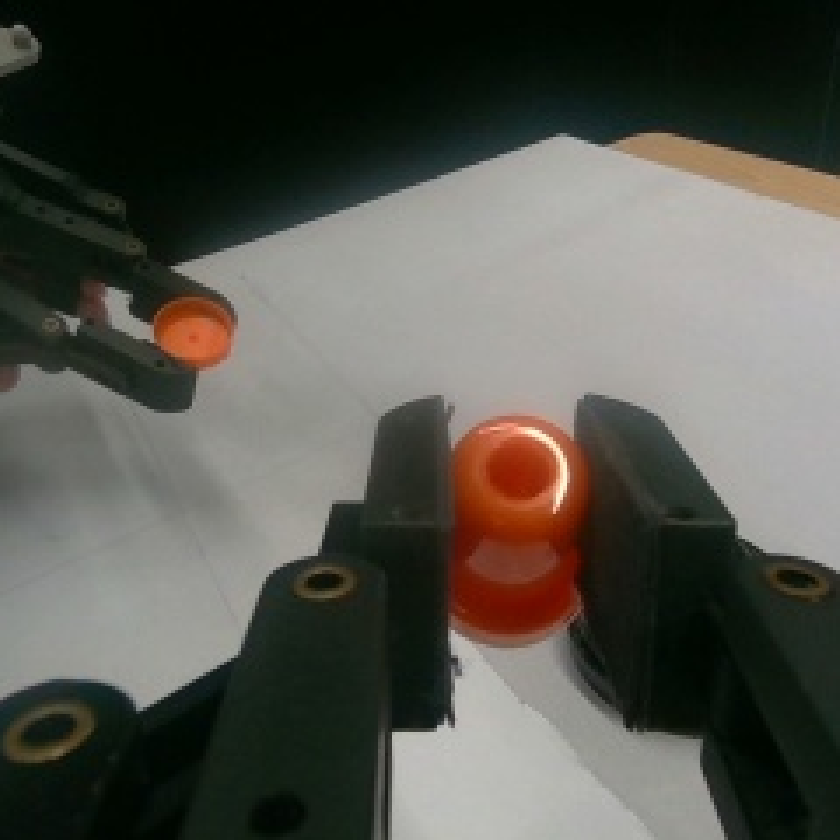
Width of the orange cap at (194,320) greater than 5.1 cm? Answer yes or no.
no
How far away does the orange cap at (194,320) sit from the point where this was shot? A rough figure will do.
It's 26 cm away.
